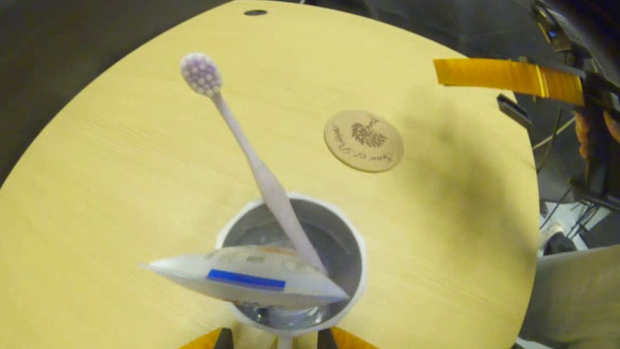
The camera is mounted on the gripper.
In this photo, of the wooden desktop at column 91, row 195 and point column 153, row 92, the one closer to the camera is the wooden desktop at column 91, row 195.
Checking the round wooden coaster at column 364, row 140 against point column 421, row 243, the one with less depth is point column 421, row 243.
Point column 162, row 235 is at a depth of 6.7 inches.
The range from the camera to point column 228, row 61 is 11.5 inches.
